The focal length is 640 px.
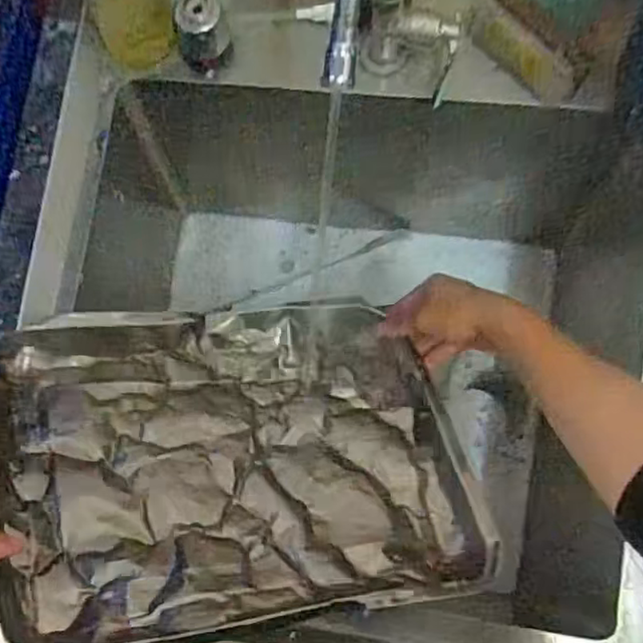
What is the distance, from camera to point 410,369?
1.964 ft

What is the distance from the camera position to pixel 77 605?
388 mm

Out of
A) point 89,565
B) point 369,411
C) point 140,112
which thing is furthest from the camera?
point 140,112

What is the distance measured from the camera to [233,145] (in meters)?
0.831

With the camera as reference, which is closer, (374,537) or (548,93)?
(374,537)

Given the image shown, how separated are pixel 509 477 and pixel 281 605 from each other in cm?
45.9

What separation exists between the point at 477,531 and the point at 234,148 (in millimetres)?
550

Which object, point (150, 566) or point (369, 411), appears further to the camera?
point (369, 411)

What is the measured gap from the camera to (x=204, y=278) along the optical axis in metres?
0.907

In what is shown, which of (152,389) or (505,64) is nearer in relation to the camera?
(152,389)

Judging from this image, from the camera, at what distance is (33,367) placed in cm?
51.1

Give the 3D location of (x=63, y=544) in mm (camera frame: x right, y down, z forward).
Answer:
(-183, 159, 413)

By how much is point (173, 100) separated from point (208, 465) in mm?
473

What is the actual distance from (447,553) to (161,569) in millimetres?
237

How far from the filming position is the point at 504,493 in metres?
0.788

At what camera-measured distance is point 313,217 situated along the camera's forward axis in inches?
34.76

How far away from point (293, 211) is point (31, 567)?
0.596 meters

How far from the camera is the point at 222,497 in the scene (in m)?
0.484

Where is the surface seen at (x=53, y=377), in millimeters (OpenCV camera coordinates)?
(-226, 49, 512)

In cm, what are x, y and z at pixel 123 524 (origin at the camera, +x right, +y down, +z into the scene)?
(-14.8, 15.3, 44.2)

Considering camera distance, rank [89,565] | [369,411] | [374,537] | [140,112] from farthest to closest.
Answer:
1. [140,112]
2. [369,411]
3. [374,537]
4. [89,565]

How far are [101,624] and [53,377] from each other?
217mm

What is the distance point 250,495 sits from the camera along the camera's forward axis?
1.612 ft
